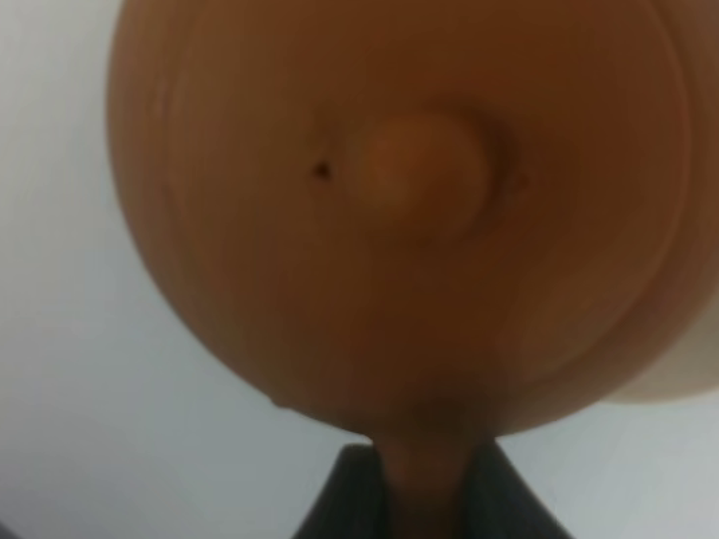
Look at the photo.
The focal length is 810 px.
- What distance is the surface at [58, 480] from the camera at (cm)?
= 26.6
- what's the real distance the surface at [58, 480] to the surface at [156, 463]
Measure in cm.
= 3.6
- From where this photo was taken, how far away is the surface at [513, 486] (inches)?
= 4.0
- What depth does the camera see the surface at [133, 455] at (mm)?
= 257
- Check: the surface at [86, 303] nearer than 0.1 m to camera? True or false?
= False
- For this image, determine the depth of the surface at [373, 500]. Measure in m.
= 0.098
